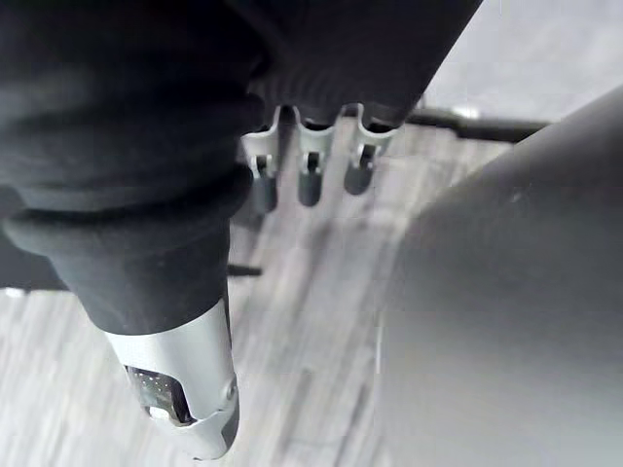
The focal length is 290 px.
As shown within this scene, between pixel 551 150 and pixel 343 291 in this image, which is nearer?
pixel 551 150

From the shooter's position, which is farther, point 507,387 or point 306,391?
point 306,391

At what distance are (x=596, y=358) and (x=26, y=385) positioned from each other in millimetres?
1493

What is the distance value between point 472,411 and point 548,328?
0.162ft

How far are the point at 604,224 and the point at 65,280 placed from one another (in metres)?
0.153

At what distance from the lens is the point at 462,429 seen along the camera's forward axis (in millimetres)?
130

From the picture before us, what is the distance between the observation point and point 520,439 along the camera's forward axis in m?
0.109

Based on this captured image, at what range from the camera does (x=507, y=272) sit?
122 millimetres

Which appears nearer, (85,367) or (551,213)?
(551,213)

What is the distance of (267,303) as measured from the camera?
0.697 meters

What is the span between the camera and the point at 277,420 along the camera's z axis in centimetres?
64.9

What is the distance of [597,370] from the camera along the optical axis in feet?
0.294

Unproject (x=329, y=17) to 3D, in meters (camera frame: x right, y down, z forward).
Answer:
(0.005, -0.041, 0.053)

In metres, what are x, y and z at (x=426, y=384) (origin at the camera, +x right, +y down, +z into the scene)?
(0.063, 0.072, 0.150)

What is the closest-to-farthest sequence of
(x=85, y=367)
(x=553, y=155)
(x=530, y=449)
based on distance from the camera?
(x=530, y=449) → (x=553, y=155) → (x=85, y=367)

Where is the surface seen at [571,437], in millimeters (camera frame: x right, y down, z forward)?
(88, 64, 94)

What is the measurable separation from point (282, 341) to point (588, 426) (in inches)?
24.38

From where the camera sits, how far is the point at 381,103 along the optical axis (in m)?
0.084

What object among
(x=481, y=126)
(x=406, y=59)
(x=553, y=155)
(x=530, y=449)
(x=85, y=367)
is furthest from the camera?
(x=85, y=367)

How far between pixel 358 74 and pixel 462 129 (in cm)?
62.5

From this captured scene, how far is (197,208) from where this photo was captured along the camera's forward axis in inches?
2.23

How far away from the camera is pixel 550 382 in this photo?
3.98 inches
